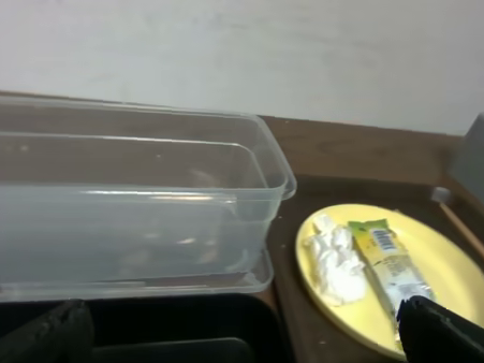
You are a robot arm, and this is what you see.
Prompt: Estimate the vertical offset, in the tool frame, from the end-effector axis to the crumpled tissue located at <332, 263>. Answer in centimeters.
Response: down 11.6 cm

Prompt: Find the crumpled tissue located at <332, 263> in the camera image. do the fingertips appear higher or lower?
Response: lower

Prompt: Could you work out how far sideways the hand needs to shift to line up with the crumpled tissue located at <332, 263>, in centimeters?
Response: right 7.8 cm

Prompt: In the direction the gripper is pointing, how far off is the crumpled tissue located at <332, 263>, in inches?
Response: 6.9 in

